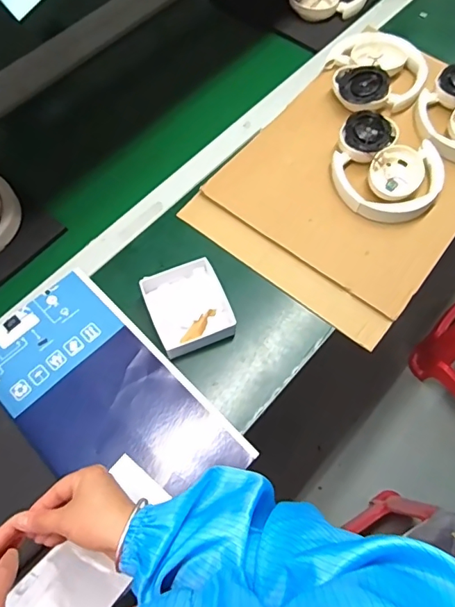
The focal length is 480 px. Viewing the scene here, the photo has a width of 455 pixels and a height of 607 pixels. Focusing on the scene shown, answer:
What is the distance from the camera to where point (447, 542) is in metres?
0.78

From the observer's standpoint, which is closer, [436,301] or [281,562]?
[281,562]

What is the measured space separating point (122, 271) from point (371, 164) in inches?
15.59

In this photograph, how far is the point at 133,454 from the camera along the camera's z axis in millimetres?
565

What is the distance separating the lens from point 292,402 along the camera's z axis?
1432 millimetres

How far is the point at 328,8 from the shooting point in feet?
2.84

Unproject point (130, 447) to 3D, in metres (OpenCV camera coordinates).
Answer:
(-0.116, 0.172, 0.569)

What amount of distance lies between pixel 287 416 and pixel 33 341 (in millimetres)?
951

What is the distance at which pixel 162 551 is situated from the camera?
13.97 inches

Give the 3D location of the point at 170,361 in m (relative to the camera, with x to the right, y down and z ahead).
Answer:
(-0.073, 0.074, 0.611)

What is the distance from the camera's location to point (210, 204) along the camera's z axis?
0.70 metres

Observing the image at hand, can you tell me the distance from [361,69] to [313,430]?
36.64 inches

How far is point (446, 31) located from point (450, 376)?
2.669 ft

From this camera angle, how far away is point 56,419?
581mm

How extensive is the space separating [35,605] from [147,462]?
0.17 m

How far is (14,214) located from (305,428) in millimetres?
983

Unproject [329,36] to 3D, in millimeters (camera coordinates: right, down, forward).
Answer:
(189, -494, 876)

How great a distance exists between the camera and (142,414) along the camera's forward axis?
1.920 feet

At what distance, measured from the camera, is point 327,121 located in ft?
2.48

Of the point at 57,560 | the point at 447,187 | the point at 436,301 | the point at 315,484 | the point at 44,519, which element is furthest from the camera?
the point at 436,301

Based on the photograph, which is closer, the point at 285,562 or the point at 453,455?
the point at 285,562

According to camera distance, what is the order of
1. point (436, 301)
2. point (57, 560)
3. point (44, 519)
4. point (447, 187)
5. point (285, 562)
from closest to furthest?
point (285, 562)
point (44, 519)
point (57, 560)
point (447, 187)
point (436, 301)

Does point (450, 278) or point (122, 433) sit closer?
point (122, 433)
